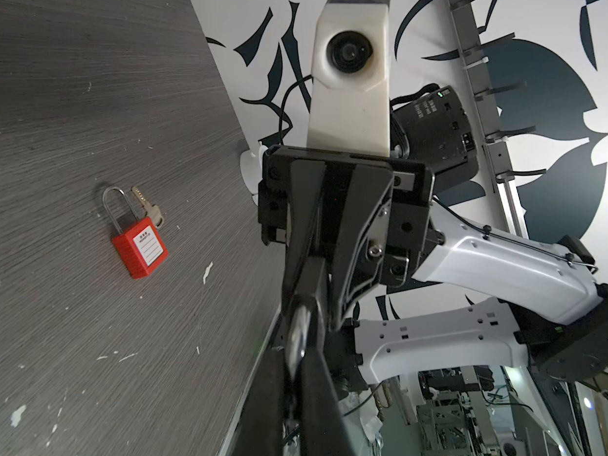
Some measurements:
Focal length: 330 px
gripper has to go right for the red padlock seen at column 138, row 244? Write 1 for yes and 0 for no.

0

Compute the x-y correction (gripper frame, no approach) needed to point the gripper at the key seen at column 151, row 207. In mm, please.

left 154 mm, down 104 mm

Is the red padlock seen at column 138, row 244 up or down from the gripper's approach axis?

down

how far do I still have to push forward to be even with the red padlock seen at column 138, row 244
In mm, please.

204 mm

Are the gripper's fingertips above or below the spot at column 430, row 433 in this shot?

above

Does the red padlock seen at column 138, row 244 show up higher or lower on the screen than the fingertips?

higher

